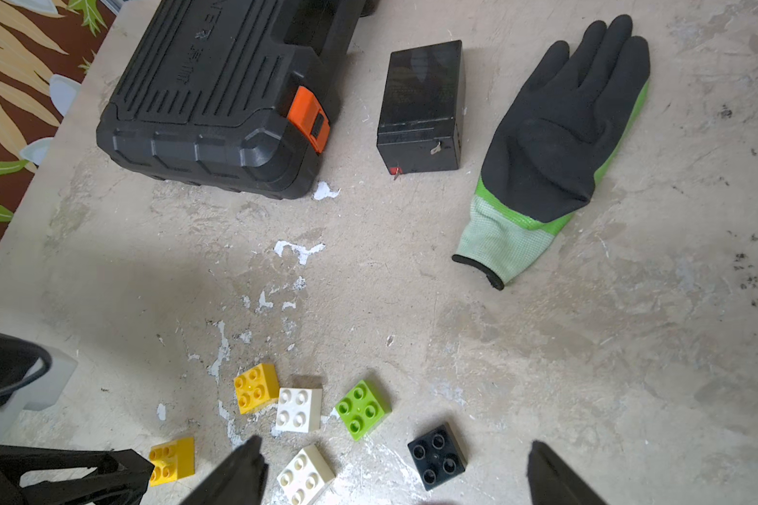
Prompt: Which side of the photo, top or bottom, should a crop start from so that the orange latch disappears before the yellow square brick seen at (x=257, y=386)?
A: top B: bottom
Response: A

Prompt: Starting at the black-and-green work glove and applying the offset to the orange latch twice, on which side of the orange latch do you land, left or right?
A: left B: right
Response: A

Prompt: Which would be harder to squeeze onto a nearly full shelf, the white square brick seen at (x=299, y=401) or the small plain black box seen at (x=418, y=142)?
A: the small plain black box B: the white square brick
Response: A

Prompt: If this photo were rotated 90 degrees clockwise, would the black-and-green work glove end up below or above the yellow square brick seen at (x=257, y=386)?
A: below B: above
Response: A

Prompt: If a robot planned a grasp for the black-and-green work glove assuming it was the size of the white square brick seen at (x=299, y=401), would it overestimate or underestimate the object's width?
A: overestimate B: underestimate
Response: B

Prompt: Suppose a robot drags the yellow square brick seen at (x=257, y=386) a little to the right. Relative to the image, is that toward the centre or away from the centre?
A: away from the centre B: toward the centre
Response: B

